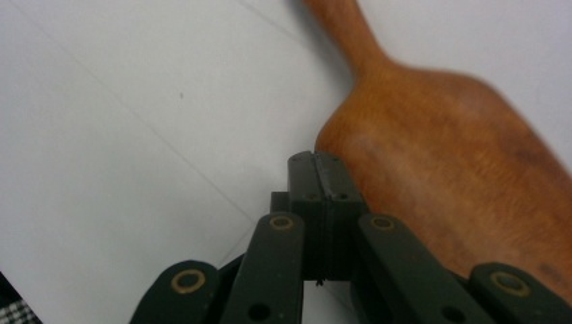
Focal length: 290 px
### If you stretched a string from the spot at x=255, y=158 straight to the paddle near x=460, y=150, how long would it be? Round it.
9 centimetres

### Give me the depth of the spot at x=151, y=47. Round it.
18 centimetres

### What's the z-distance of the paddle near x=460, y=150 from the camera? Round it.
10 centimetres

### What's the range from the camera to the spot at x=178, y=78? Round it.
17 centimetres

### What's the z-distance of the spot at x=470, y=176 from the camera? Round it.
10 centimetres

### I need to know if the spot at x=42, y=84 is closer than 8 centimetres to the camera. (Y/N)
N

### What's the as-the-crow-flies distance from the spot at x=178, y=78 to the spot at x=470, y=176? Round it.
15 centimetres

